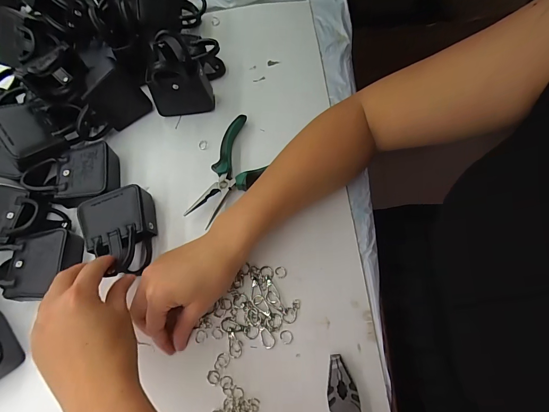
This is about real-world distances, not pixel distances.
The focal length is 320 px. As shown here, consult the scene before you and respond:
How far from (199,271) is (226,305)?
0.069 metres

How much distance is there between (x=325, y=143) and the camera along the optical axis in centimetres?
34.7

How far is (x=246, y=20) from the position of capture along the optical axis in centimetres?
51.8

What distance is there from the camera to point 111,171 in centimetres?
41.1

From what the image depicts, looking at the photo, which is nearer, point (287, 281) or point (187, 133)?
point (287, 281)

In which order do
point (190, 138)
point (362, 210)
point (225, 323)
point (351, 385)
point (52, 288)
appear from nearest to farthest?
point (52, 288) < point (351, 385) < point (225, 323) < point (362, 210) < point (190, 138)

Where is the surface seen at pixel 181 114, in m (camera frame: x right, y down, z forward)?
(-0.132, -0.129, 0.453)

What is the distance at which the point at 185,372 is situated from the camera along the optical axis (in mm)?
325

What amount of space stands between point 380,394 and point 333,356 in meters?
0.055

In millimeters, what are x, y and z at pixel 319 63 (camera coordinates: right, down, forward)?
(67, -211, 476)

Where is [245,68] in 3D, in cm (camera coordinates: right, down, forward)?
(-4.4, -20.4, 47.6)

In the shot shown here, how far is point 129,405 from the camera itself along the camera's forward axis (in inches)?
8.73

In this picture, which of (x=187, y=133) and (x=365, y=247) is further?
(x=187, y=133)

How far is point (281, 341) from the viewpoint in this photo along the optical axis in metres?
0.330

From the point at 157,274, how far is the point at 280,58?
0.359m

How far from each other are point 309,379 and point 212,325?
0.113 m

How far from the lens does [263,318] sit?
337mm

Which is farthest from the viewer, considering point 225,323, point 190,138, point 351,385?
point 190,138

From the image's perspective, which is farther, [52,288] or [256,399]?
[256,399]

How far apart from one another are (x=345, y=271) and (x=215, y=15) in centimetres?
45.5

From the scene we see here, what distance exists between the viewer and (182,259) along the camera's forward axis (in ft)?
1.020

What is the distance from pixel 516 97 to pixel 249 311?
301mm

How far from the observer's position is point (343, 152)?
0.353 metres
